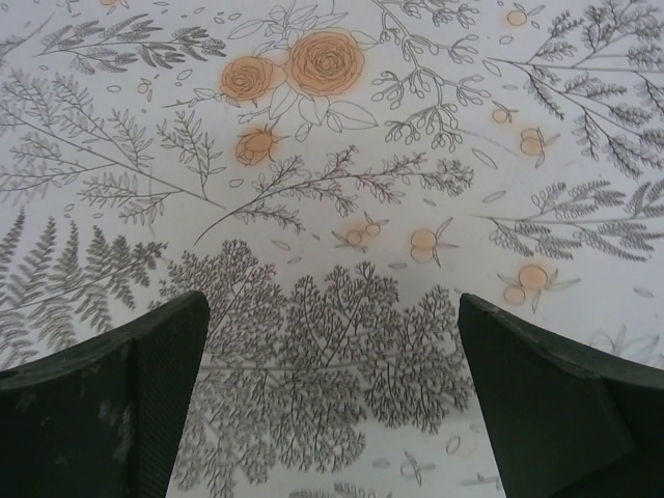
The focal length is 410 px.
What's the as-the-crow-flies distance from the printed mat @ column 342, row 156 to the surface at column 629, row 447? Answer in inches.
6 in
the depth at the surface at column 219, row 193? Answer in inches.
8 in
Tell me the distance between the camera and the surface at column 517, row 364. Answer in inches.
4 in
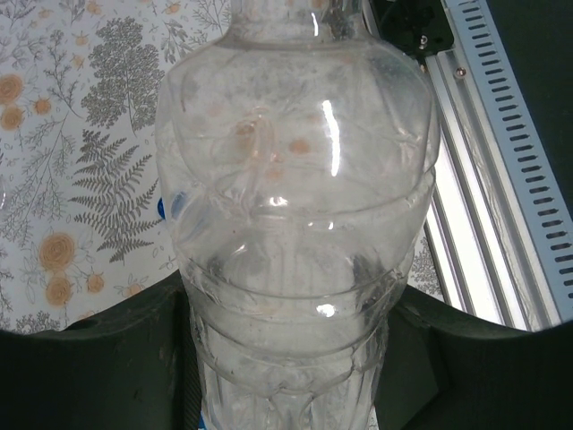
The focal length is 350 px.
What's the as-the-crow-flies distance from the surface at column 17, row 105 to the surface at column 82, row 277? Answer in inches.
9 in
the depth at the surface at column 148, row 377? Answer in inches.
3 in
Tell me the distance between the camera and the surface at column 539, row 303. Answer in inches.
12 in
